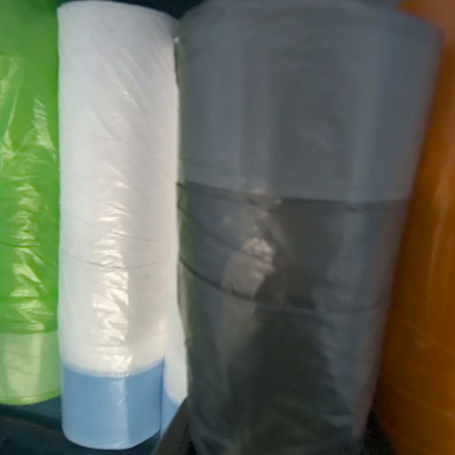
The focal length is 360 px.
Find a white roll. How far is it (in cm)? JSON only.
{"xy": [120, 109], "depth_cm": 12.1}
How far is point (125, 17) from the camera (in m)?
0.117
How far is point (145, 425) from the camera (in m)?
0.140
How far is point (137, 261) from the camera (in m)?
0.129
